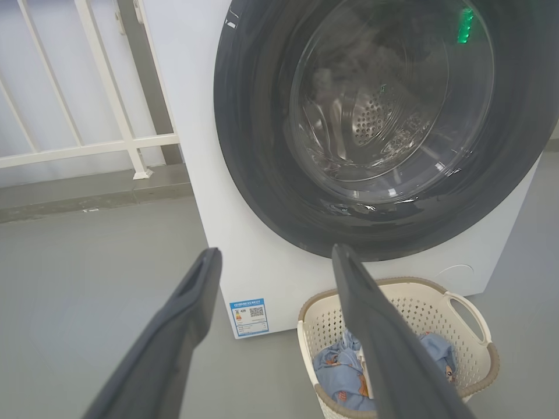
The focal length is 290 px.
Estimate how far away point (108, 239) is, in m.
0.90
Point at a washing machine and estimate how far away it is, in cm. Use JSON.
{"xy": [367, 109], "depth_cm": 43.8}
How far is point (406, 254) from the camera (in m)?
0.48
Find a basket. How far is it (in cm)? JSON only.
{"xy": [421, 298], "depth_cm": 53.8}
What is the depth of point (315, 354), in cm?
53.1
